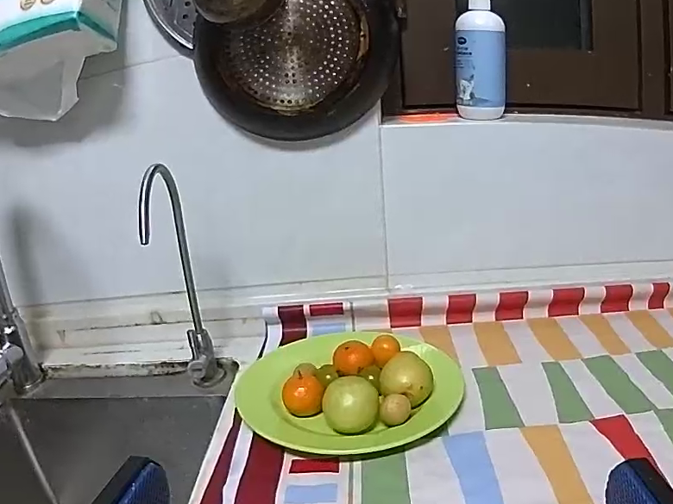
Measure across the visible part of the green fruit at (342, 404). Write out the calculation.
Real span: about 4.8 cm
Edge pixels: (322, 404), (379, 404)
Span in pixels = 379 - 322 = 57 px
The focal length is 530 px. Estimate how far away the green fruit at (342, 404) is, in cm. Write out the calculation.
Depth = focal length * real span / span in pixels = 530 * 4.8 / 57 = 44.6 cm
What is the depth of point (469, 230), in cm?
63.3
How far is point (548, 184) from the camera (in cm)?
61.3
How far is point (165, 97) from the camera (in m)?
0.545
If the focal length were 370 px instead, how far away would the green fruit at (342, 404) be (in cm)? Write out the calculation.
Depth = focal length * real span / span in pixels = 370 * 4.8 / 57 = 31.2 cm
